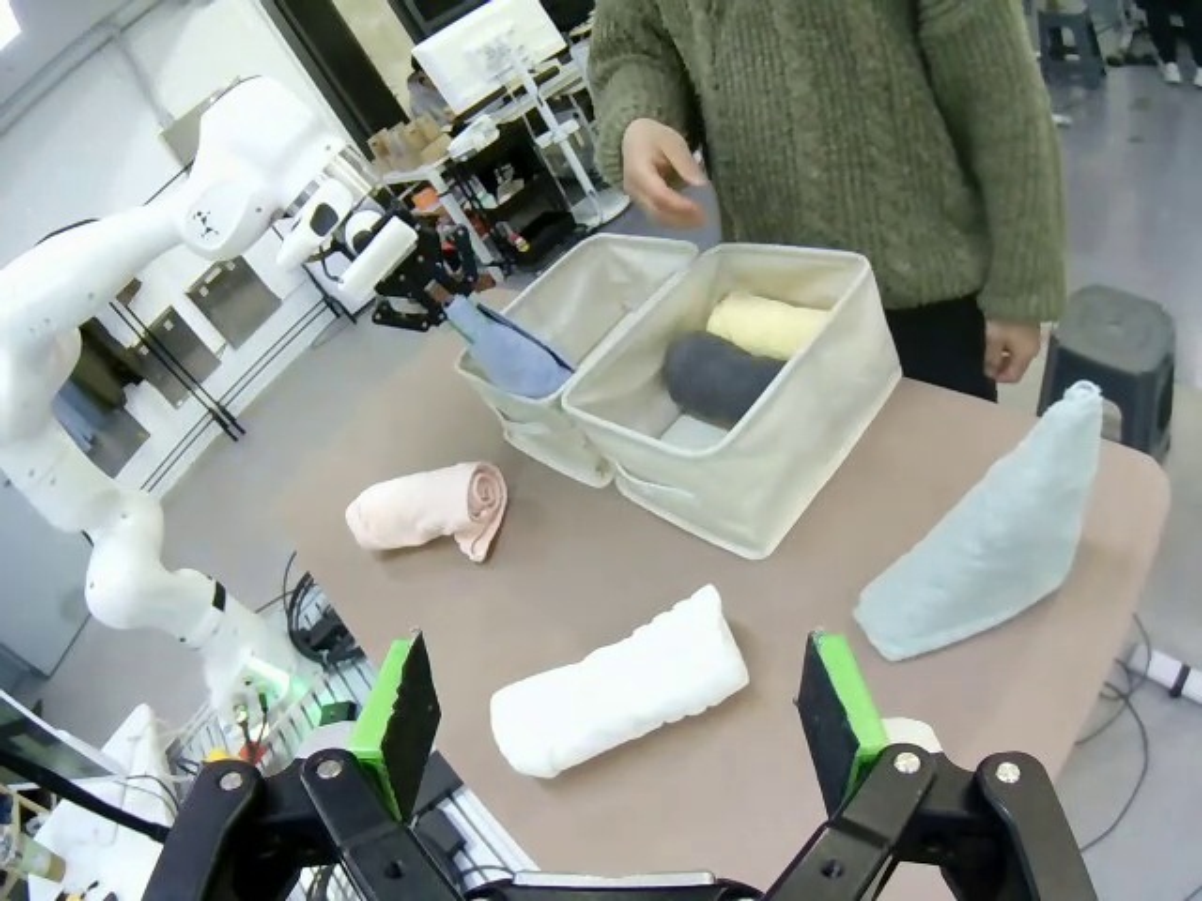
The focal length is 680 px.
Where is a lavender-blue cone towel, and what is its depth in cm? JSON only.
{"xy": [508, 353], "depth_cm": 68.6}
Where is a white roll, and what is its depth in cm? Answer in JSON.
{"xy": [620, 680], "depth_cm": 51.2}
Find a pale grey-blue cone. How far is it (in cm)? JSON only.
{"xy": [986, 535], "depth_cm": 40.4}
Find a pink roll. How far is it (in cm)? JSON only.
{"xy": [432, 509], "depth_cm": 78.3}
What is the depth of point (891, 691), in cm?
47.9
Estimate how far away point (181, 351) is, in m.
3.639
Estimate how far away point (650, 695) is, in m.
0.502
